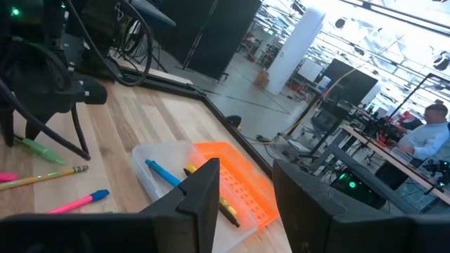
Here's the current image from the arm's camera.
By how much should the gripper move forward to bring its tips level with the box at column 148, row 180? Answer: Roughly 19.8 cm ahead of the tips.
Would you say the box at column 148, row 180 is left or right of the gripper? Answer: From what I can see, left.
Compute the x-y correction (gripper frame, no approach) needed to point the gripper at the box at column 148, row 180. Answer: The gripper should go 12.8 cm left and 13.9 cm down.
